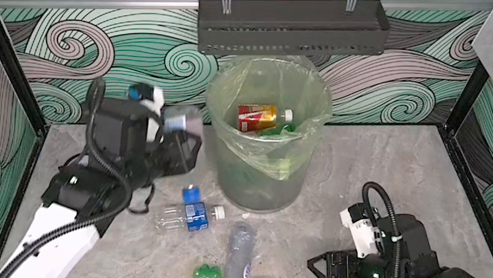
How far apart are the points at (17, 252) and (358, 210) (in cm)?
53.5
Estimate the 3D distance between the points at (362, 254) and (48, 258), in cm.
50.3
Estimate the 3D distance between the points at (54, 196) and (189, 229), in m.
0.510
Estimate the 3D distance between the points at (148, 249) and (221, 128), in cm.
34.5
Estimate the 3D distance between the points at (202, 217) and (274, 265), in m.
0.193
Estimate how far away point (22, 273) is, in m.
0.445
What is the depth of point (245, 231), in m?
0.990
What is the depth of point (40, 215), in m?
0.487
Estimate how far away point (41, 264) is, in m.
0.452
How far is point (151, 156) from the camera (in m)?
0.618
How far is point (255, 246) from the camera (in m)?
0.990
